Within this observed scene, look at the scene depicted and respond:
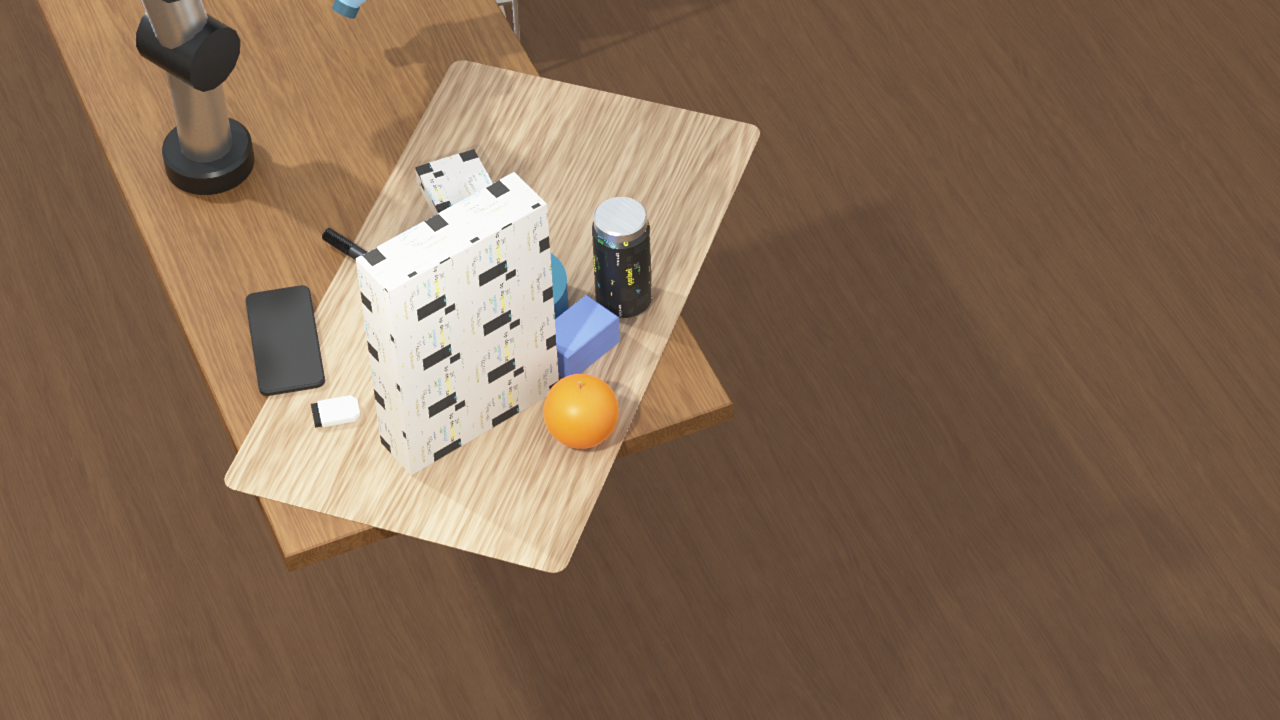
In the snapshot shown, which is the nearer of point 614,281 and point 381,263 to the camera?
point 381,263

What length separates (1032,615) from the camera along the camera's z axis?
422.2 cm

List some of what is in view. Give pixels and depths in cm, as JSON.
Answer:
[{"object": "box", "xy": [451, 180], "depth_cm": 353.0}, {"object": "jar", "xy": [622, 257], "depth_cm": 334.2}]

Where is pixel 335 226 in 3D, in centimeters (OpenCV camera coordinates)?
(-34.3, -15.0, 352.6)

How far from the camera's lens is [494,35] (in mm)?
3726

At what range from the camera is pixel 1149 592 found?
4.24 m

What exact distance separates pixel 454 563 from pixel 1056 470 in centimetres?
85.2

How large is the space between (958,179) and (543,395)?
1.57m

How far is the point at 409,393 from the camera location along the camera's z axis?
125.69 inches

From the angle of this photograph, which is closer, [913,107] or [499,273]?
[499,273]

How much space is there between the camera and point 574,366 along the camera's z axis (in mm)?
3352

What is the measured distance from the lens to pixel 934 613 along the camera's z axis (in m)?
4.23

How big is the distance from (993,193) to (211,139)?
158.7 cm

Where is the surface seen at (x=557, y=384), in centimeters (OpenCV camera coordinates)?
(-8.6, 2.6, 327.9)

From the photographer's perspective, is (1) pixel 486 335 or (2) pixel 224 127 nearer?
(1) pixel 486 335

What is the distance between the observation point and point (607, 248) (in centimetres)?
333.6

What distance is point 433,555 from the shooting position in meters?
4.31

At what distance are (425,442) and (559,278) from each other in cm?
26.0
